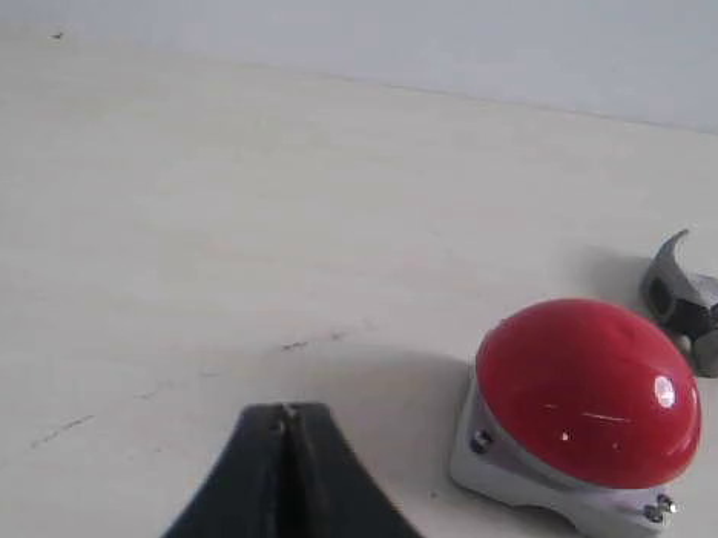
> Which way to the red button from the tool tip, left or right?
right
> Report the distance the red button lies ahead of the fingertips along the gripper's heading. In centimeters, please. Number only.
13.9
